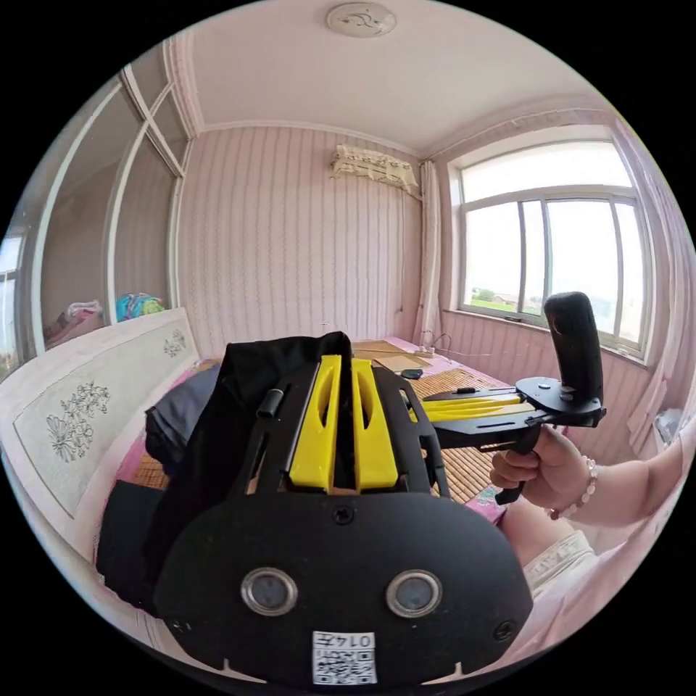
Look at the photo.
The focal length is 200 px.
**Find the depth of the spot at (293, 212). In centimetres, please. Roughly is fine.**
approx. 222 cm

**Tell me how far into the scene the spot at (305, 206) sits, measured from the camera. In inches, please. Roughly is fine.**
approx. 88 in

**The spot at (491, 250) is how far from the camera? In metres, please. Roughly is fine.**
approx. 2.40 m

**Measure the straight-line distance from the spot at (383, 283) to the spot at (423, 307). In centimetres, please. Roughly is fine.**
approx. 78 cm

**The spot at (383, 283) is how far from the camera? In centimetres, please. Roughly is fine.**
approx. 301 cm

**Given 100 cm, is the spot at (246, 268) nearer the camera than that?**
nope

